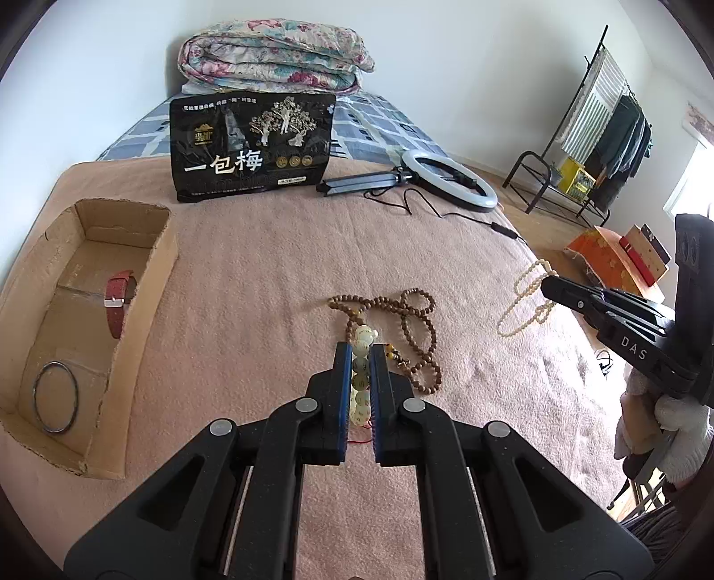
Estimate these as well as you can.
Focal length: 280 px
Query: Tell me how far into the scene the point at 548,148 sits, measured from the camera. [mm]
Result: 1373
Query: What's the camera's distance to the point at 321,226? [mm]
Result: 365
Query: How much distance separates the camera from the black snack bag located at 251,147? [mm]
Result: 329
